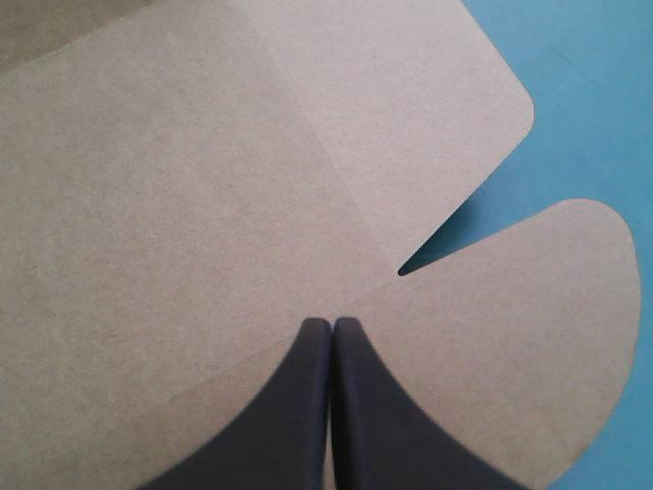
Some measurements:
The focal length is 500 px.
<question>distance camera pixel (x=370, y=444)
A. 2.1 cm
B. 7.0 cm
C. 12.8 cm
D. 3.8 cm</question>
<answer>B</answer>
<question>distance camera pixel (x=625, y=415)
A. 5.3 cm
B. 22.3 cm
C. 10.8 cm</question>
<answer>B</answer>
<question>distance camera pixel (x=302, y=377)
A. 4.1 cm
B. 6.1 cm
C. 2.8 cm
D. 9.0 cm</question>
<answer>D</answer>
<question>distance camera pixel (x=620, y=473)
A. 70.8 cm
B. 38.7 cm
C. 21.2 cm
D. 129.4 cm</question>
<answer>C</answer>
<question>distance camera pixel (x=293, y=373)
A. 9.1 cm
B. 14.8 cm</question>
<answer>A</answer>
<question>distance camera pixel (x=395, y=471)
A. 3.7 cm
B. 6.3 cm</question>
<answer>B</answer>
